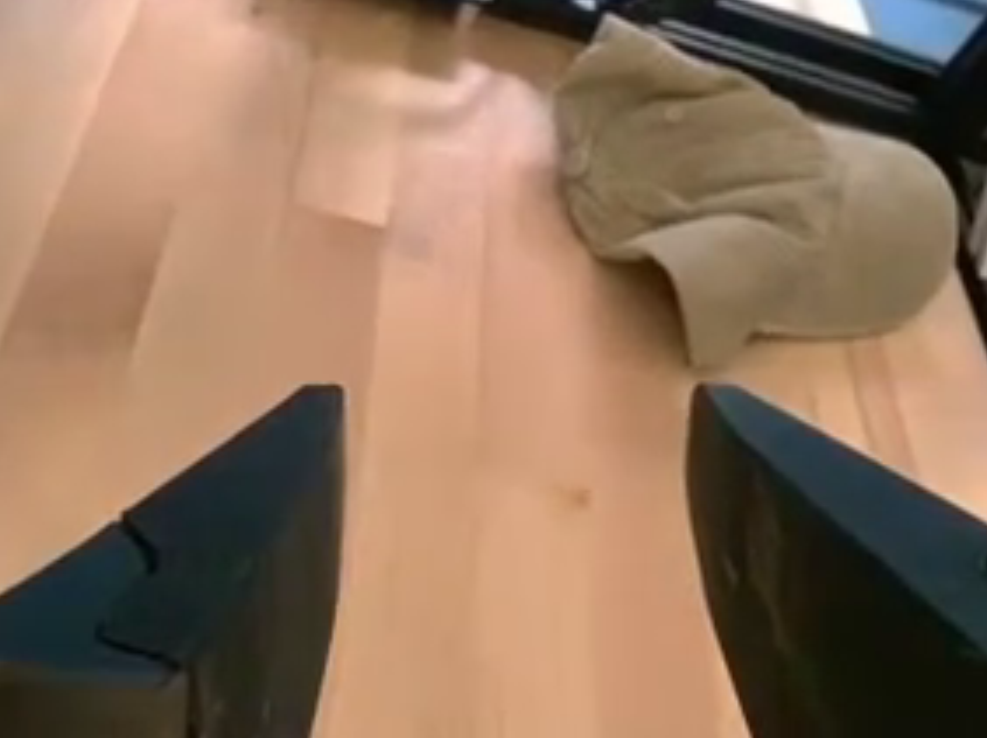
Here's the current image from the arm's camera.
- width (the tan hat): 0.201 metres.
